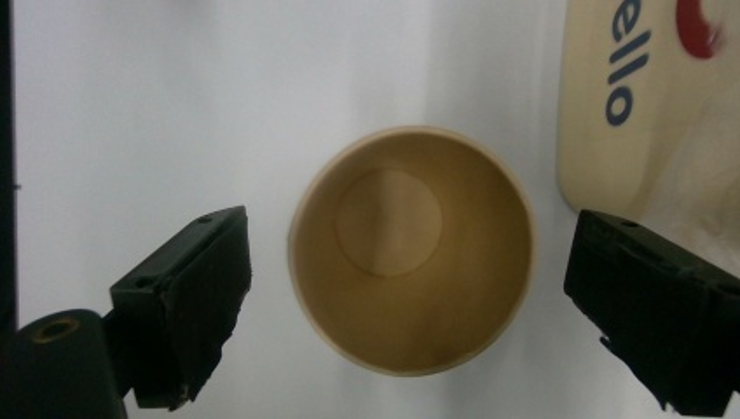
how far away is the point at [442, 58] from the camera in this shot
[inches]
7.3 inches
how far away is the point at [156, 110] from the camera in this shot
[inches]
7.2 inches
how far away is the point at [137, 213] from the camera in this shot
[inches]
7.4 inches
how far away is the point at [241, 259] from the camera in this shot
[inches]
3.4 inches
